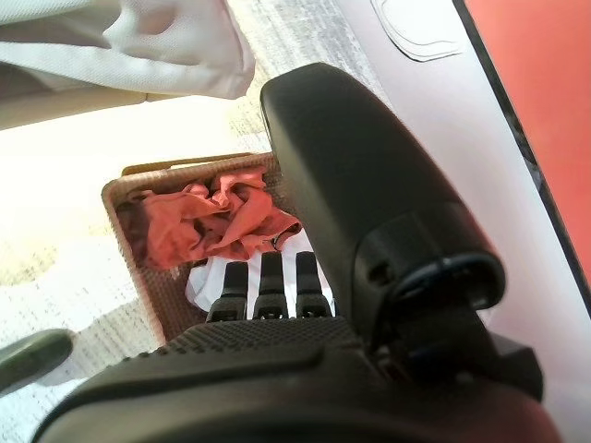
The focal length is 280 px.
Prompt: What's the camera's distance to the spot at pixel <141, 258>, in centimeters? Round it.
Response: 44 centimeters.

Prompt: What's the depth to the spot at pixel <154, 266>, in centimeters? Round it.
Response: 45 centimeters.

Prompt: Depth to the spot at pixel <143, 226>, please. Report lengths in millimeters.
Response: 447 millimeters.

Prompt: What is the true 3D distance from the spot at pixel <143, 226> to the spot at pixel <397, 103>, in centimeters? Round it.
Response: 130 centimeters.

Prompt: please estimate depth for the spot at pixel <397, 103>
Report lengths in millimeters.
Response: 1353 millimeters.

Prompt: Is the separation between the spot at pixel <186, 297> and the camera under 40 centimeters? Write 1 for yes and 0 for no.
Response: 0

